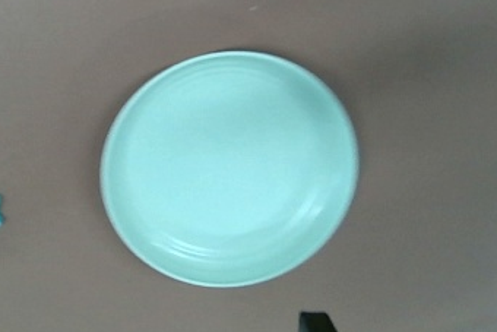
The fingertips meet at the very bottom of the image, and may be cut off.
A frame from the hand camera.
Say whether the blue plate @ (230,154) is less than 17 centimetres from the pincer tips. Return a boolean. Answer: False
